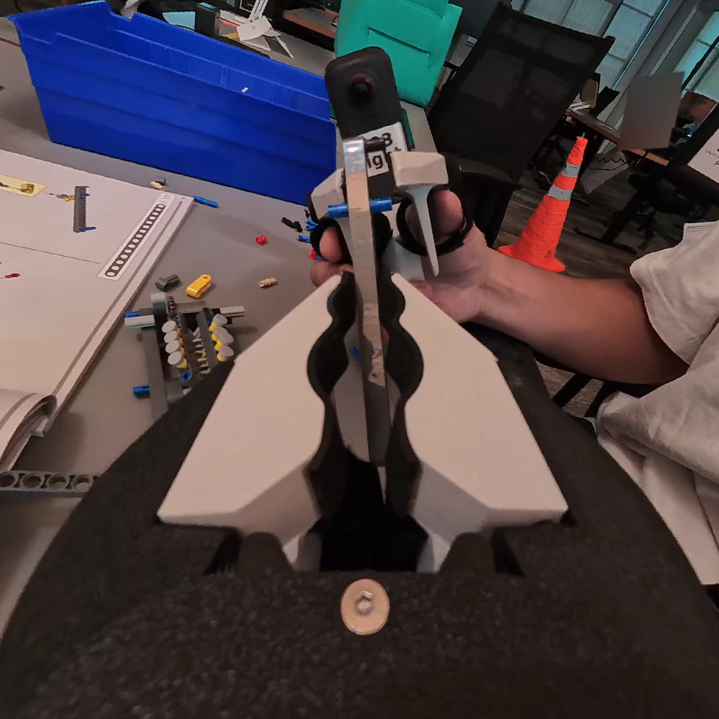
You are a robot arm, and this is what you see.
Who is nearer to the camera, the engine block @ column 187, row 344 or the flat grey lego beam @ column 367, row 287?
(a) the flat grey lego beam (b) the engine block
(a) the flat grey lego beam

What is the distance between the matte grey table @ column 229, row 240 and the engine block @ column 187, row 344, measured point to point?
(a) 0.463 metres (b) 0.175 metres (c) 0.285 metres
(b) 0.175 metres

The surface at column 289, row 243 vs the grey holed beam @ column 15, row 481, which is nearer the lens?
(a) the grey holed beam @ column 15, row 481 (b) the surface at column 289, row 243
(a) the grey holed beam @ column 15, row 481

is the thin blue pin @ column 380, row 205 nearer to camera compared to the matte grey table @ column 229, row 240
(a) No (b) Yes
(b) Yes

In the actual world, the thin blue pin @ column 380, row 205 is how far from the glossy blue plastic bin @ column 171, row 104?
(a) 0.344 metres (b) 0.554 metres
(a) 0.344 metres

